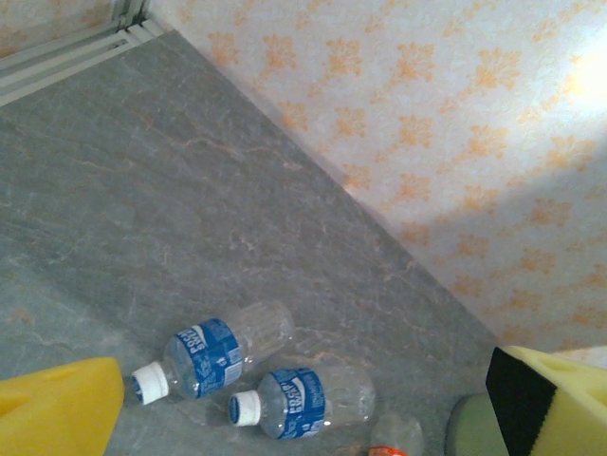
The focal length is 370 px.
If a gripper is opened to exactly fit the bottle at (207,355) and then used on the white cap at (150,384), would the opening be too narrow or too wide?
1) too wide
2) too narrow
1

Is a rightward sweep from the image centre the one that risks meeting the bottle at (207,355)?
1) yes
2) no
2

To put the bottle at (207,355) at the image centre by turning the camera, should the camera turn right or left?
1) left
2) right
1

